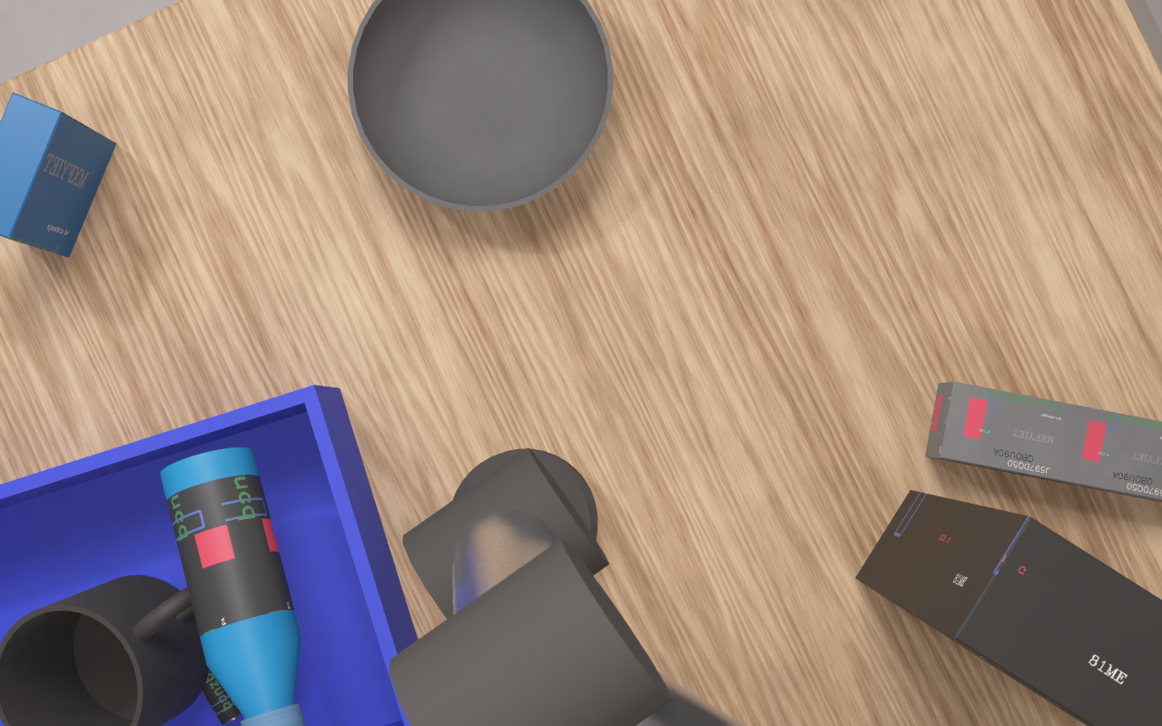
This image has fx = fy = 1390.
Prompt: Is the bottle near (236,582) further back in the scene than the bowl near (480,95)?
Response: No

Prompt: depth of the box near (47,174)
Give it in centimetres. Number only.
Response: 74.0

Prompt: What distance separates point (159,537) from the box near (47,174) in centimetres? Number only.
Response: 21.4

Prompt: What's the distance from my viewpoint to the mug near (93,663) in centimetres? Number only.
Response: 79.0

